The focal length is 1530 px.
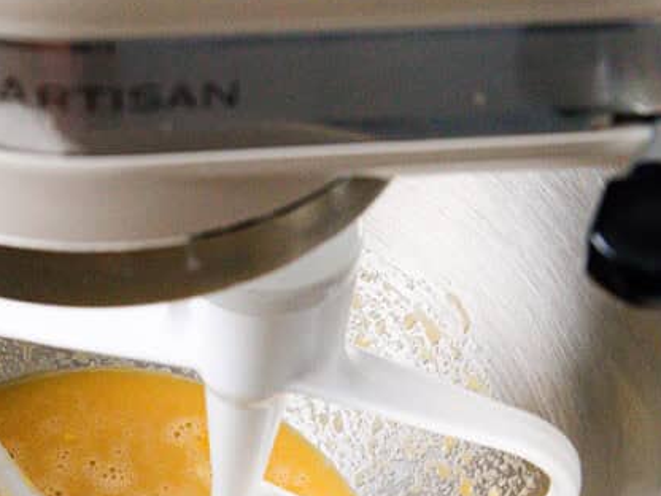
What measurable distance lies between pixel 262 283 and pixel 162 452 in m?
0.29

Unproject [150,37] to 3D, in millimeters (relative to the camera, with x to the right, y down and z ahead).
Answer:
(-30, -34, 251)

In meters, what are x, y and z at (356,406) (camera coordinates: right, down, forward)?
(0.01, 0.05, 0.45)

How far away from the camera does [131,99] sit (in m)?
0.26

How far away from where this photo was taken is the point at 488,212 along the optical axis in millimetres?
581

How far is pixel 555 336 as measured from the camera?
1.82ft

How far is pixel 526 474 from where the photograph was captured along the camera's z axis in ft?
1.81

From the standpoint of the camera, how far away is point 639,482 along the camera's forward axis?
447 mm

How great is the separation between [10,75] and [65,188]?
27mm

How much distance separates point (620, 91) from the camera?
0.93 ft

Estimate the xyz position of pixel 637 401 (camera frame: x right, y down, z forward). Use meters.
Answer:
(0.09, 0.05, 0.48)

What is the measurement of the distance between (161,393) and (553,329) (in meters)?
0.20

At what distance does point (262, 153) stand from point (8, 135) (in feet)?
0.15

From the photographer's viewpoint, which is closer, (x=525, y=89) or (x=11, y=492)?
(x=525, y=89)

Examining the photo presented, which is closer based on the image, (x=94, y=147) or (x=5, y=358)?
(x=94, y=147)

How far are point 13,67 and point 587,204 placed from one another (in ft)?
1.00

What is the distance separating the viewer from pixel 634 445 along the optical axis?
18.7 inches

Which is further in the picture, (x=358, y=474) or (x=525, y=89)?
(x=358, y=474)

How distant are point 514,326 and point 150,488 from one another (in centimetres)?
17

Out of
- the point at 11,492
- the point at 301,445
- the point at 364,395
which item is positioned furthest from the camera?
the point at 301,445

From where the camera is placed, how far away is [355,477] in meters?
0.66

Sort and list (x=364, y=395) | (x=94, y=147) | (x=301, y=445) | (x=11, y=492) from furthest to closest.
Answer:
1. (x=301, y=445)
2. (x=11, y=492)
3. (x=364, y=395)
4. (x=94, y=147)

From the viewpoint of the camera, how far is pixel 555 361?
553mm
